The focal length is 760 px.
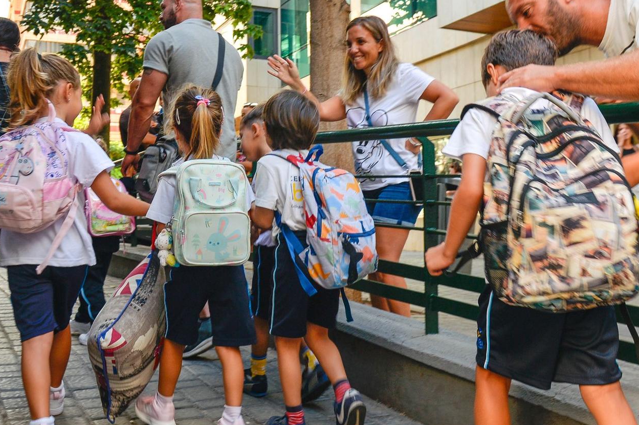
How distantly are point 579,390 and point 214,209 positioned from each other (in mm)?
1705

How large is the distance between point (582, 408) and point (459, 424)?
0.81m

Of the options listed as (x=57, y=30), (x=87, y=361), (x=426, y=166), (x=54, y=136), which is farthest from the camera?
(x=57, y=30)

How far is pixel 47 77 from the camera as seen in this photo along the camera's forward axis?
3536 mm

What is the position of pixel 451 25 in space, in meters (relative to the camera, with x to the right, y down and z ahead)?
(2.72, -3.87, 15.66)

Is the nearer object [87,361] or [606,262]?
[606,262]

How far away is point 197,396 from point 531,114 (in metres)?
2.70

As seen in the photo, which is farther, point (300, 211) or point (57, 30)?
point (57, 30)

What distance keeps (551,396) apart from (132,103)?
3109 mm

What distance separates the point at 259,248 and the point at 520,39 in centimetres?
198

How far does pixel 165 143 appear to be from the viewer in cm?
445

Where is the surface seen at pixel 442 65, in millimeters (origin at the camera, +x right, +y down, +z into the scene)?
(2830, -3377, 17440)

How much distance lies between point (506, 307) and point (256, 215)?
4.72 ft

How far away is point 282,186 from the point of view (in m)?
3.68

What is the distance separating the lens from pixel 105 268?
604cm

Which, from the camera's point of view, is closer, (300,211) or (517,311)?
(517,311)

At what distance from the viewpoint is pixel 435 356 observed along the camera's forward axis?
374 cm

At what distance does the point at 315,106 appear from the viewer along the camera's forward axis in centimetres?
383

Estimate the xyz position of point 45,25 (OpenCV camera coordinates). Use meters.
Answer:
(-5.99, -4.10, 16.37)

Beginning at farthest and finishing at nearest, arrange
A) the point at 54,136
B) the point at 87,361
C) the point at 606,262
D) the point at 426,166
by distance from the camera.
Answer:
the point at 87,361 → the point at 426,166 → the point at 54,136 → the point at 606,262

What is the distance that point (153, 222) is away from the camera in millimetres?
4016

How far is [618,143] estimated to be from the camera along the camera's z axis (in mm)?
3687

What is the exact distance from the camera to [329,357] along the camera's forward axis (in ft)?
12.3
